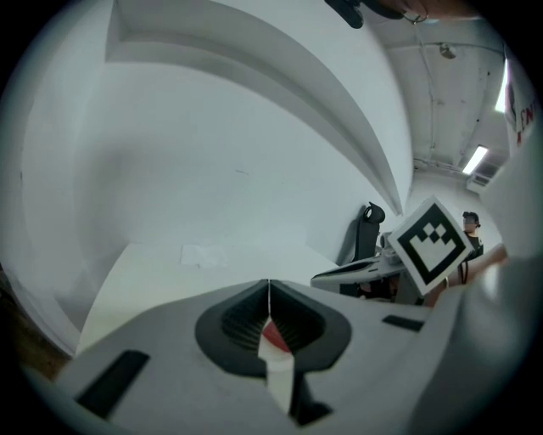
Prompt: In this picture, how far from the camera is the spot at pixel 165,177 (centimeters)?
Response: The depth is 29.4 cm.

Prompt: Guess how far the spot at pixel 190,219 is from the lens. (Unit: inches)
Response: The camera is 14.5 in from the spot at pixel 190,219.

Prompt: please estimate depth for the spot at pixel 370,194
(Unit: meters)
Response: Looks like 1.073 m.

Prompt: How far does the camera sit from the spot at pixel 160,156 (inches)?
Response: Around 10.6 in.

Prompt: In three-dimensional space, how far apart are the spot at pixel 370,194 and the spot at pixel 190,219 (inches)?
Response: My estimate is 56.6 in.

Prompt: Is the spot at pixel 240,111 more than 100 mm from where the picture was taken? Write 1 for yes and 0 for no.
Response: 1

